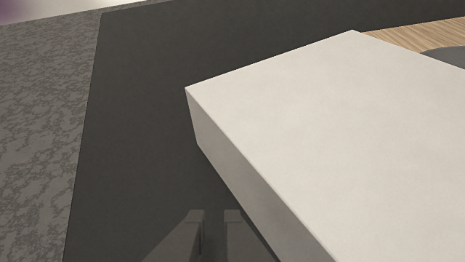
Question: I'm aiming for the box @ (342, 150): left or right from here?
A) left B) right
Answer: B) right

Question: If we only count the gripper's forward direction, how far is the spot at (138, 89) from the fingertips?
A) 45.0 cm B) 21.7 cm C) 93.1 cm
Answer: B) 21.7 cm

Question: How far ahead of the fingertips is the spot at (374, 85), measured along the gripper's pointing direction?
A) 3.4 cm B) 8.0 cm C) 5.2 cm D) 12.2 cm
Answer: C) 5.2 cm

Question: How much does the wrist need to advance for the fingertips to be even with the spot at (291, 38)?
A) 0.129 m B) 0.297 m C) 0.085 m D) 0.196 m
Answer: B) 0.297 m

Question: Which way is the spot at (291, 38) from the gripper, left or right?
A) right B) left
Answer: A) right

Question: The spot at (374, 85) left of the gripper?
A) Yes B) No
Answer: B) No

